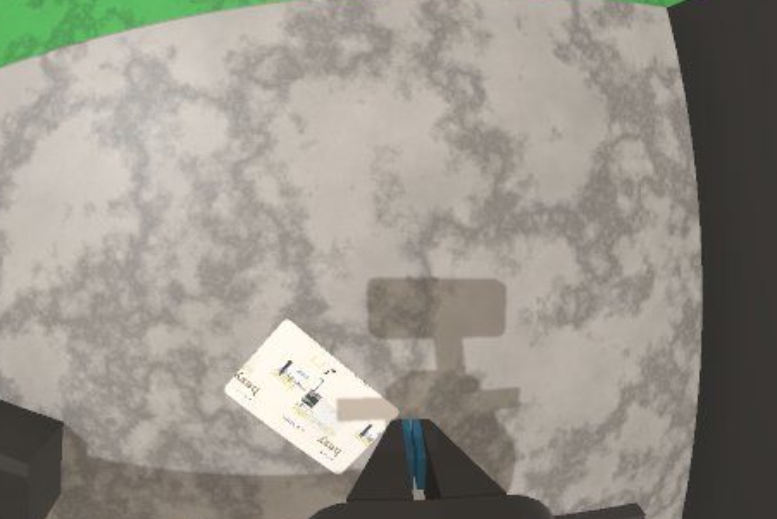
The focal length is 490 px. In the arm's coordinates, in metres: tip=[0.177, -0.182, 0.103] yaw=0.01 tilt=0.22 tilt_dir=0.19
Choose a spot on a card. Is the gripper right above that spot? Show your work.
Card: pixel (310, 399)
Going straight down, the gripper lands at: (346, 335)
Error right in the image ≈ -0.021 m
Error up in the image ≈ -0.036 m
Image right, in the arm's axes = (cos(yaw), sin(yaw)) = (cos(0.01), sin(0.01)) = (1.000, 0.010)
Image up, in the arm's axes = (-sin(yaw), cos(yaw)) = (-0.010, 1.000)
Move = error right × image right + error up × image up = -0.021 × (1.000, 0.010) + (-0.036) × (-0.010, 1.000) = (-0.021, -0.036) m
Target = tip + move = (0.177, -0.182) + (-0.021, -0.036) = (0.156, -0.218) m
Length of the move = √((-0.021)² + (-0.036)²) = 0.042 m
Lined up (within 0.02 m)? 0.042 ≥ 0.02, so no
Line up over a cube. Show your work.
Cube: pixel (4, 466)
Going straight down, the gripper lands at: (346, 335)
Error right in the image ≈ -0.183 m
Error up in the image ≈ -0.048 m
Image right, in the arm's axes = (cos(yaw), sin(yaw)) = (cos(0.01), sin(0.01)) = (1.000, 0.010)
Image up, in the arm's axes = (-sin(yaw), cos(yaw)) = (-0.010, 1.000)
Move = error right × image right + error up × image up = -0.183 × (1.000, 0.010) + (-0.048) × (-0.010, 1.000) = (-0.183, -0.050) m
Target = tip + move = (0.177, -0.182) + (-0.183, -0.050) = (-0.006, -0.232) m
Length of the move = √((-0.183)² + (-0.050)²) = 0.190 m
Lined up to begin with (within 0.02 m)? 0.190 ≥ 0.02, so no
